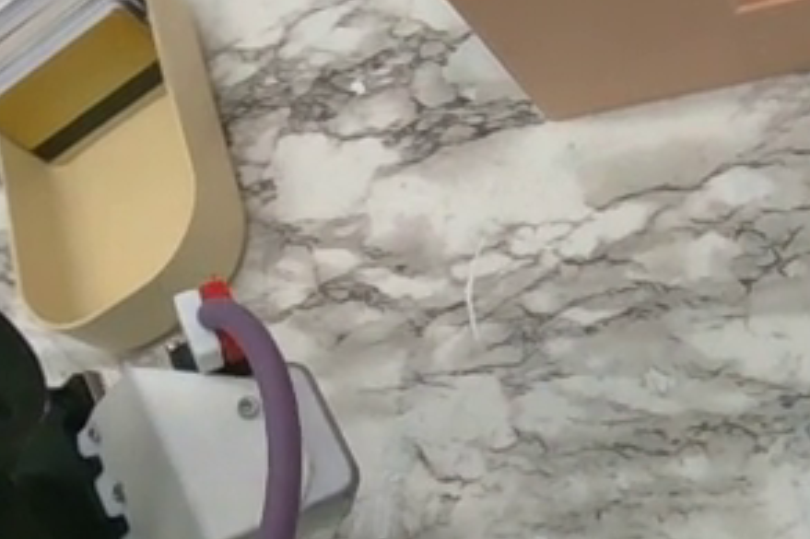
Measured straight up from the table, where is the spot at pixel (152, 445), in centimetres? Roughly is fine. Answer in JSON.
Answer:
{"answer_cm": 15}
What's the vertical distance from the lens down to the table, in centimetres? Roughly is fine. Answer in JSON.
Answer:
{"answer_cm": 38}
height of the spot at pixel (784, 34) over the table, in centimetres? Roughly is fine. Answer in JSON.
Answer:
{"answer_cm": 2}
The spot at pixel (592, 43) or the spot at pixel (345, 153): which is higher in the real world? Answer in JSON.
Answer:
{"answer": "spot at pixel (592, 43)"}
